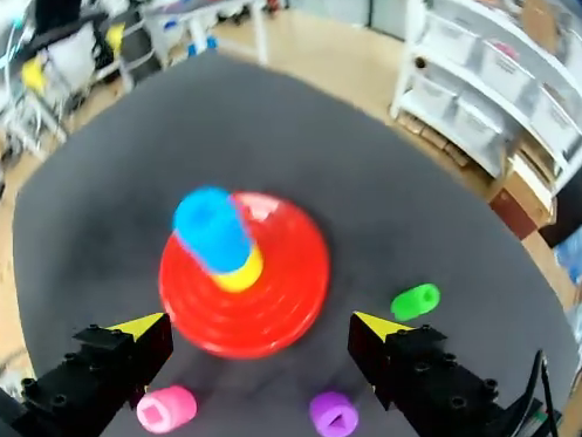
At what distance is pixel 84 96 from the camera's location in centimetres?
210.9

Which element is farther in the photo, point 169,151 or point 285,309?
point 169,151

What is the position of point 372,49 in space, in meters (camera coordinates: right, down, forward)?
(0.974, -1.920, 2.234)

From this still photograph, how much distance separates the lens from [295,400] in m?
0.186

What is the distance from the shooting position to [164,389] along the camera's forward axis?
16.5 centimetres

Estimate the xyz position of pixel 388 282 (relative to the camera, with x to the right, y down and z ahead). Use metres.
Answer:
(0.104, 0.067, 0.243)

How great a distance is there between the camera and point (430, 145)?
4.776 feet

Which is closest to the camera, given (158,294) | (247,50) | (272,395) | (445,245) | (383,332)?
(383,332)

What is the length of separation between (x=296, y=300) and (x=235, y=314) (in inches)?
2.19

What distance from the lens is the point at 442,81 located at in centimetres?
120.2

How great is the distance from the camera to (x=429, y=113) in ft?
4.500

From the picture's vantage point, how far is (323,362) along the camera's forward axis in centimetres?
20.4

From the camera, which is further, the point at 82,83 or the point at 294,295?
the point at 82,83

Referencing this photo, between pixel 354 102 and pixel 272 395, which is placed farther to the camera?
pixel 354 102

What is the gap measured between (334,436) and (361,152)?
331 millimetres

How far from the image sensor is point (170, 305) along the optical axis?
0.207m

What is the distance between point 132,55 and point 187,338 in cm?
248.8

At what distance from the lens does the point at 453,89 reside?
117.7 cm

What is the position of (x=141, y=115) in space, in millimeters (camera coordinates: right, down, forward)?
(-297, -215, 404)

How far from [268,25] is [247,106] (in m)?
3.396

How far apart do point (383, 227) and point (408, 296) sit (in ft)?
0.315

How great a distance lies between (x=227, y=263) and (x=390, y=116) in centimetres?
178.9

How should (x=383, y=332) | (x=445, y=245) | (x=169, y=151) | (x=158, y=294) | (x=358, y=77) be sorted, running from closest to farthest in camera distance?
(x=383, y=332) < (x=158, y=294) < (x=445, y=245) < (x=169, y=151) < (x=358, y=77)
